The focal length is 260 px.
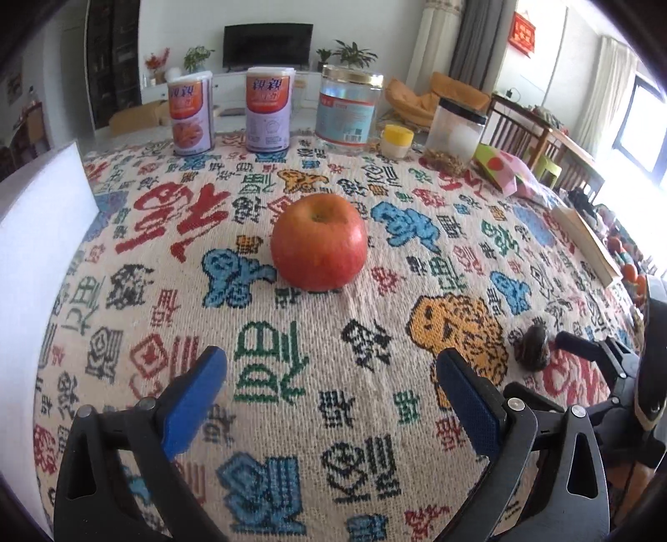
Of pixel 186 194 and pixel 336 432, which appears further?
pixel 186 194

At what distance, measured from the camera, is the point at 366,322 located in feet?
0.565

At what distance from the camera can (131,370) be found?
121mm

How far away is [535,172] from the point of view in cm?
132.0

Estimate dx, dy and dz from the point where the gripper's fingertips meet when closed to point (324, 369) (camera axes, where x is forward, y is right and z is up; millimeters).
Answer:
(17, -3, -21)

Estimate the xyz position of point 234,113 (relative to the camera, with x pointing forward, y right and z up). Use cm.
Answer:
(189.6, -87.1, 148.4)

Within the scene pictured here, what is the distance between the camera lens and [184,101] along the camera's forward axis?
0.234m

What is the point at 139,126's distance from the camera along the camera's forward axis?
1640 mm

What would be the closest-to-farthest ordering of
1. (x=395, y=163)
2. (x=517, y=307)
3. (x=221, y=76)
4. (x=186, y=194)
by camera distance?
(x=517, y=307) → (x=186, y=194) → (x=395, y=163) → (x=221, y=76)

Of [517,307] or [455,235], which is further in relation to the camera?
[455,235]

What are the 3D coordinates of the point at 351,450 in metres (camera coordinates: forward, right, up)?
(0.117, 0.011, -0.095)

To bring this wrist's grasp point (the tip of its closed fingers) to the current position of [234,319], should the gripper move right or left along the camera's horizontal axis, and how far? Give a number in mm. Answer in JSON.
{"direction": "left", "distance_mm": 62}

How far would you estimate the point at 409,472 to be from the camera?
0.358ft

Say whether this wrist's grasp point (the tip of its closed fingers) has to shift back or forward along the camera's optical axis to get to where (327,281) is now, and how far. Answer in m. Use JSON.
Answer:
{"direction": "forward", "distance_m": 0.029}

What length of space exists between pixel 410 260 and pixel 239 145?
29.5cm

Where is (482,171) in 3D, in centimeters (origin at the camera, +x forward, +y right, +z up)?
(39.4, 28.6, 19.6)

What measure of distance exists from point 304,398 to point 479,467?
124 millimetres

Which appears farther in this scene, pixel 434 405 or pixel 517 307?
pixel 517 307

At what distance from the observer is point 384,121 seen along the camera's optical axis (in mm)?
1672

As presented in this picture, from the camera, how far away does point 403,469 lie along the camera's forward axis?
11.0 cm

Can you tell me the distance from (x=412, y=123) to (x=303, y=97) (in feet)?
3.790

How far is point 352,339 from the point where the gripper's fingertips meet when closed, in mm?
35

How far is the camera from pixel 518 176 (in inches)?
13.03

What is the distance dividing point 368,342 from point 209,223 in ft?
0.560

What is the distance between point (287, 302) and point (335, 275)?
1.59 inches

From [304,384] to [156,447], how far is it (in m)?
0.101

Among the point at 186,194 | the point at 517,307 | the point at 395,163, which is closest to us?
the point at 517,307
